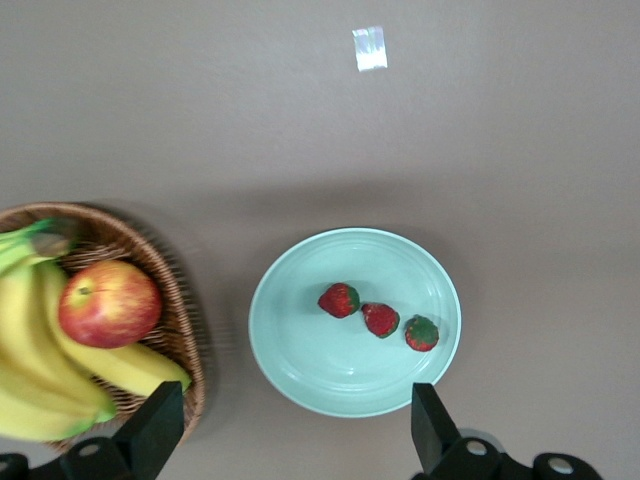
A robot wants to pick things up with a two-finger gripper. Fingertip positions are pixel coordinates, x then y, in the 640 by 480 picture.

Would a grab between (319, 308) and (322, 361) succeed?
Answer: No

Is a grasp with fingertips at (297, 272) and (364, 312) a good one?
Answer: No

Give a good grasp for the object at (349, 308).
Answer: [[335, 265], [339, 322]]

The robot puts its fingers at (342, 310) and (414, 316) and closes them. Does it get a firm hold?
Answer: No

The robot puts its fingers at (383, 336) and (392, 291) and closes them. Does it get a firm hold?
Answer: Yes

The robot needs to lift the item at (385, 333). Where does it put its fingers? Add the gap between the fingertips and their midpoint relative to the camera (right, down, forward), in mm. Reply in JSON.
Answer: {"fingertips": [[366, 332], [392, 291]], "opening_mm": 49, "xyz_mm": [54, 66, 375]}

